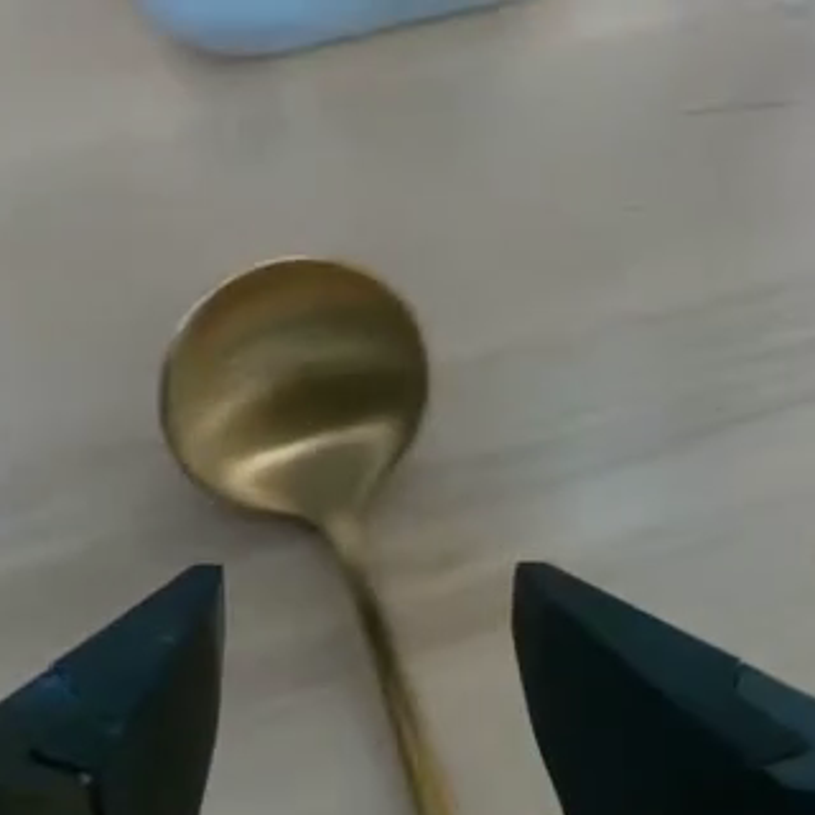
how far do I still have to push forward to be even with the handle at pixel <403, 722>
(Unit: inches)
0.5 in
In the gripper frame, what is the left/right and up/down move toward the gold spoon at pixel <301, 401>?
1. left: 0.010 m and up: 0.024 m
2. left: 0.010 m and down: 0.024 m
1
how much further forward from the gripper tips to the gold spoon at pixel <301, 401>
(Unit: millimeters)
13 mm
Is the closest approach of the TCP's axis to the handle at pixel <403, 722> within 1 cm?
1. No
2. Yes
1
